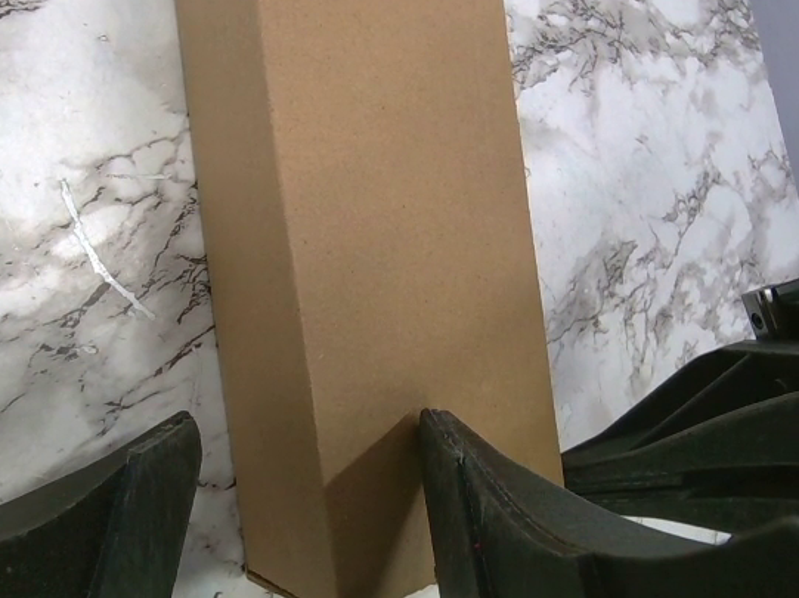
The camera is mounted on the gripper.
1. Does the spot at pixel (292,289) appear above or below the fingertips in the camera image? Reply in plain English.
In the camera image, the spot at pixel (292,289) is above the fingertips.
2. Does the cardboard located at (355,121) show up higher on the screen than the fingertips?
Yes.
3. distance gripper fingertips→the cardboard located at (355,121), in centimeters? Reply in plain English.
From the fingertips, the distance to the cardboard located at (355,121) comes to 8 centimeters.
